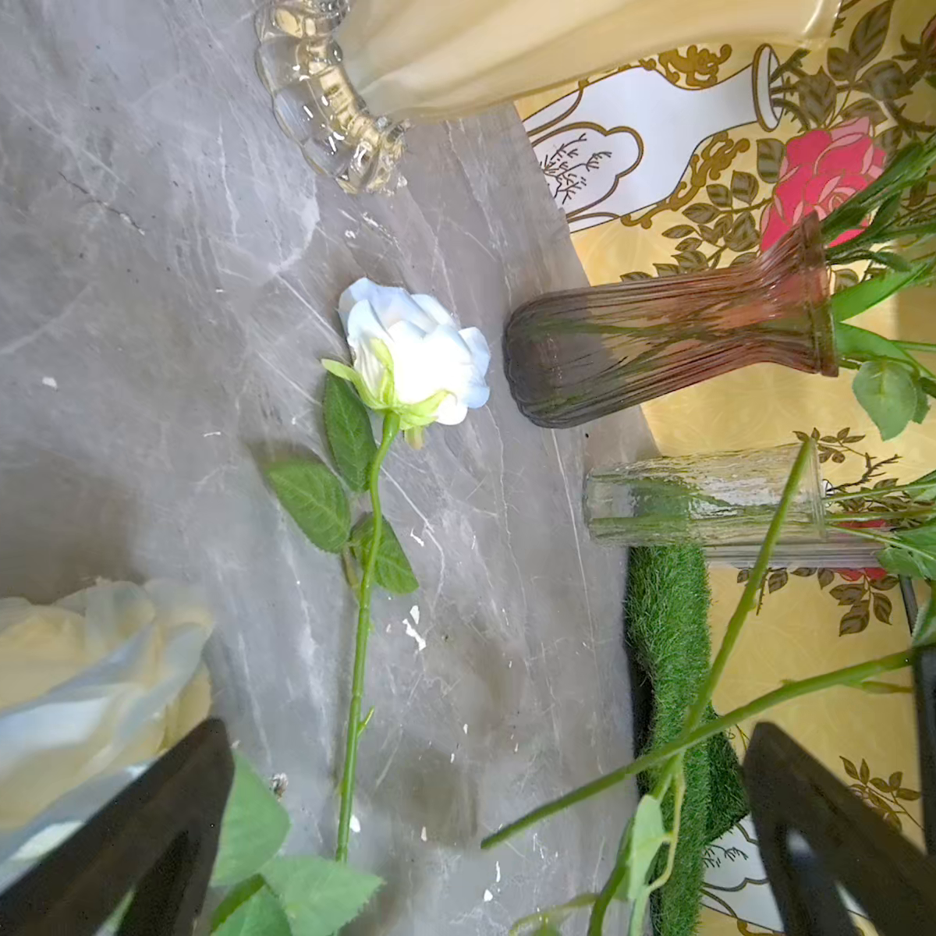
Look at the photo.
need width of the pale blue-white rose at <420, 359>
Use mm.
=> 72
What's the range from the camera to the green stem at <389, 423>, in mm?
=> 269
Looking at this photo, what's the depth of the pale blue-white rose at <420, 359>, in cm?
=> 24.3
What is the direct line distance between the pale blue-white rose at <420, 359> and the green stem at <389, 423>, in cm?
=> 4.1
